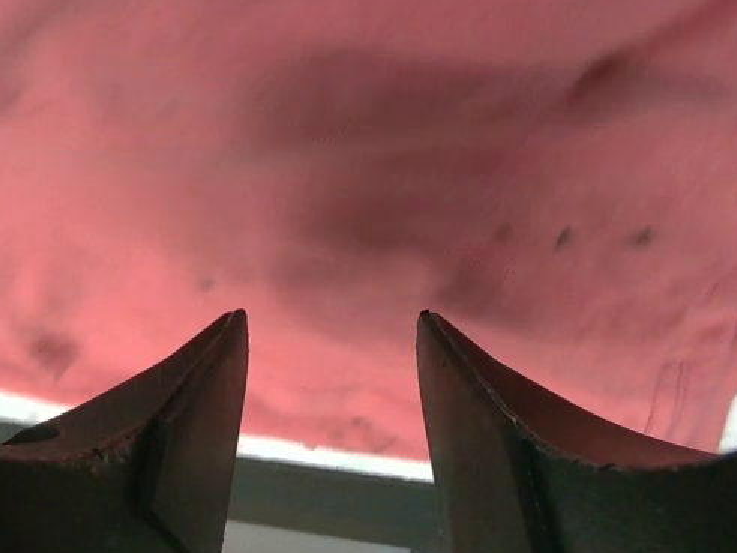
Could you estimate how much farther the spot at pixel (422, 260) is from the camera than the spot at pixel (29, 92), in mm? It's 32 mm farther away.
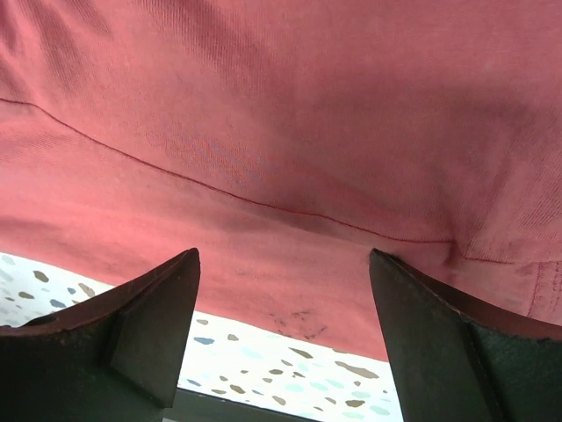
Could you estimate how much farther the spot at pixel (314, 274) is from the camera than the spot at pixel (434, 207), in mm? It's 40 mm farther away.
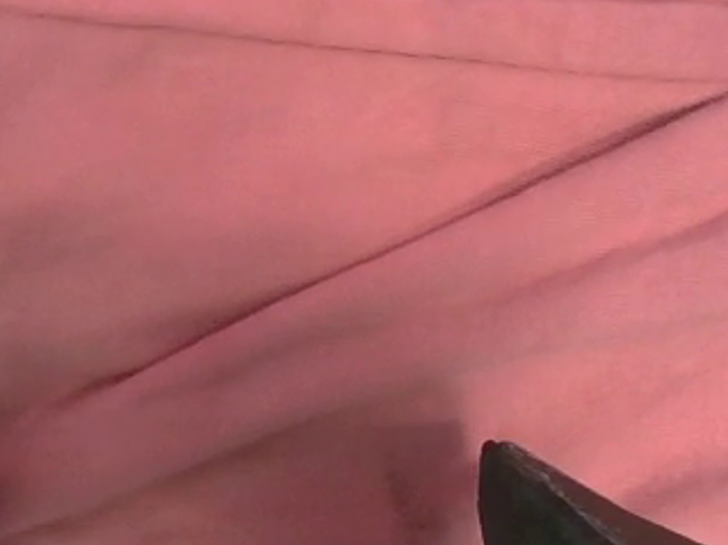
Could you estimate how much farther the spot at pixel (601, 274) is from the camera than the spot at pixel (279, 71), in mm? It's 22 mm farther away.
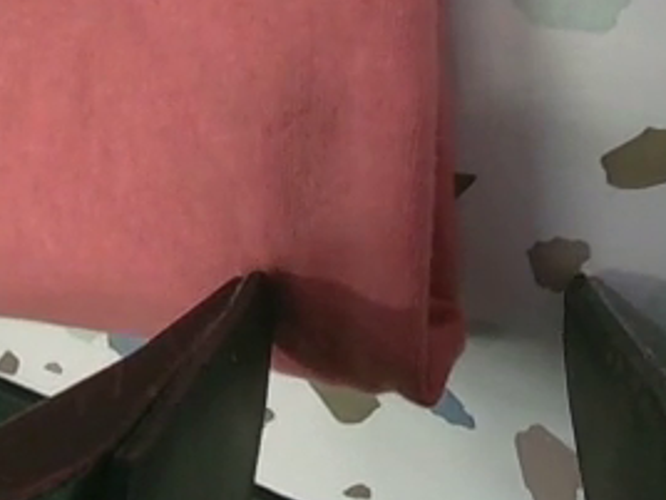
Could you estimate how much farther the spot at pixel (36, 254) is from the camera than the spot at pixel (150, 399), in mm? It's 76 mm farther away.
